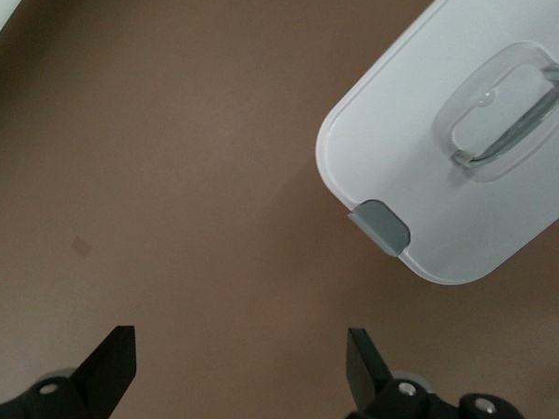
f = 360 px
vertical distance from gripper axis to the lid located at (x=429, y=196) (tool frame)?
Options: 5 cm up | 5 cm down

5 cm up

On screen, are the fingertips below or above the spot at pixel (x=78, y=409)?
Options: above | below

above

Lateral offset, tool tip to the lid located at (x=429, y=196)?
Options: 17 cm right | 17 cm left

17 cm right

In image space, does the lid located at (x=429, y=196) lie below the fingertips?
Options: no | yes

no

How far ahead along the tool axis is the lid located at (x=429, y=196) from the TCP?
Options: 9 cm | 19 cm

19 cm

